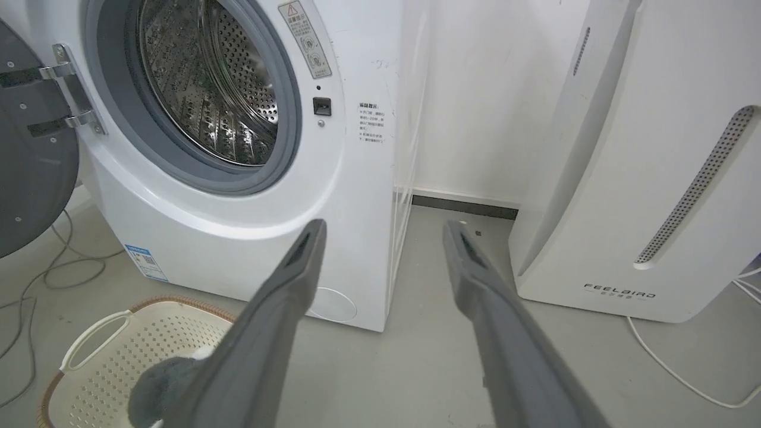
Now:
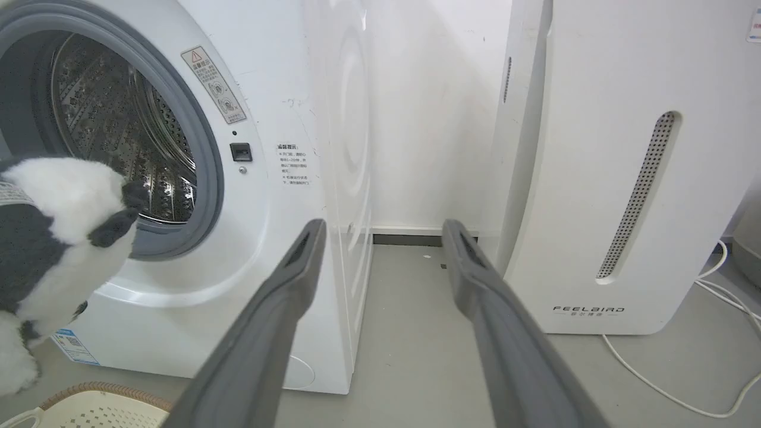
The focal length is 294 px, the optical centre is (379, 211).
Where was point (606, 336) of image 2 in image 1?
[631, 319]
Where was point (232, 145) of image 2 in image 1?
[314, 99]
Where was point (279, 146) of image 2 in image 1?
[361, 104]
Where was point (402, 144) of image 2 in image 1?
[455, 107]
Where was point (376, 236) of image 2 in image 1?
[415, 197]
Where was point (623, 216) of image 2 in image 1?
[676, 206]
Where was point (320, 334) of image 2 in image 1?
[367, 278]
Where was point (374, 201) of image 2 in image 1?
[418, 162]
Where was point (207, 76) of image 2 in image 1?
[300, 30]
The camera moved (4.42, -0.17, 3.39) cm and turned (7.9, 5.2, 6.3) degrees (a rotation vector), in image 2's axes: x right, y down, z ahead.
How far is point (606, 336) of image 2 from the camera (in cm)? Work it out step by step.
Match in image 1: (631, 319)
Lens distortion: too large to triangulate
Depth ≈ 65.3 cm
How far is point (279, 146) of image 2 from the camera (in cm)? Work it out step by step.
Match in image 1: (361, 104)
Lens distortion: small
Corrected for the turn = (361, 104) rotated by (-7.9, -5.2, -6.3) degrees = (326, 151)
Shift in x = 326 - 279 = 47 px
Pixels from centre = 326 - 379 = -53 px
Depth = (focal length · move right - pixels from centre · move ahead) / shift = (294 · 4.42 - (-53) · 3.39) / 47 = (1299.48 - (-179.67)) / 47 = 1479.15 / 47 = 31.5 cm
